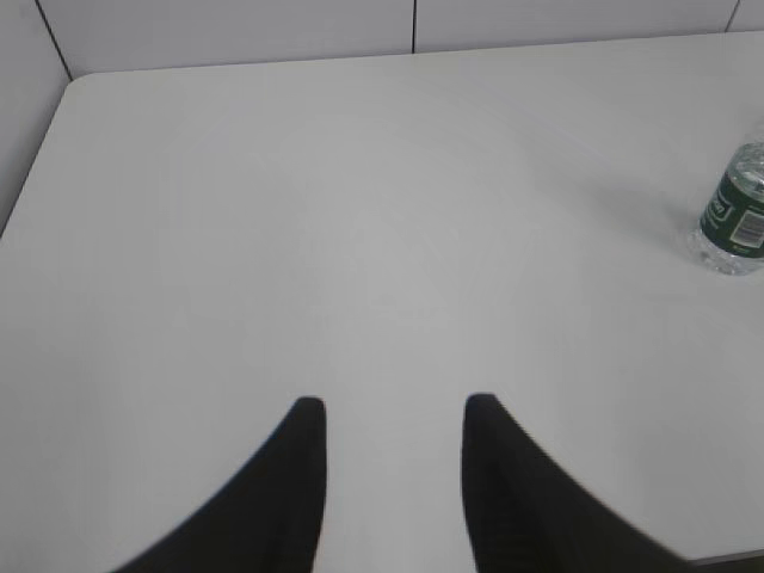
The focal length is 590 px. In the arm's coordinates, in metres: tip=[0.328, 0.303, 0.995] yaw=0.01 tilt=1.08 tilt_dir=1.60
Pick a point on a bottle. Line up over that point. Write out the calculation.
Bottle: pixel (728, 235)
Where the gripper would land: below the picture
Error right in the picture ≈ 0.245 m
Error up in the picture ≈ 0.253 m
Picture right, in the arm's axes = (cos(yaw), sin(yaw)) = (cos(0.01), sin(0.01)) = (1.000, 0.010)
Picture up, in the arm's axes = (-sin(yaw), cos(yaw)) = (-0.010, 1.000)
Move = error right · picture right + error up · picture up = 0.245 · (1.000, 0.010) + 0.253 · (-0.010, 1.000) = (0.242, 0.255) m
New position = tip + move = (0.328, 0.303) + (0.242, 0.255) = (0.570, 0.558) m
Length of the move = √(0.242² + 0.255²) = 0.352 m
Lined up to begin with (within 0.02 m)? 0.352 ≥ 0.02, so no
